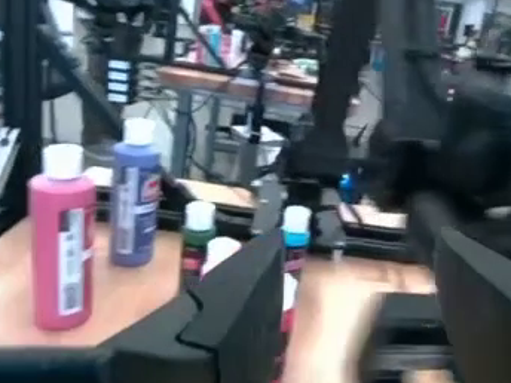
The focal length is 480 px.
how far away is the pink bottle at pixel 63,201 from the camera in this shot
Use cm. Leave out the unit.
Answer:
38.9
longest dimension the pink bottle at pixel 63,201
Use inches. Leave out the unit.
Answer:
6.5
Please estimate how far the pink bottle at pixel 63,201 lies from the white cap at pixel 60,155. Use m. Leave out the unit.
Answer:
0.038
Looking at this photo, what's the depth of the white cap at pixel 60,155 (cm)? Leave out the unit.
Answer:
39.4
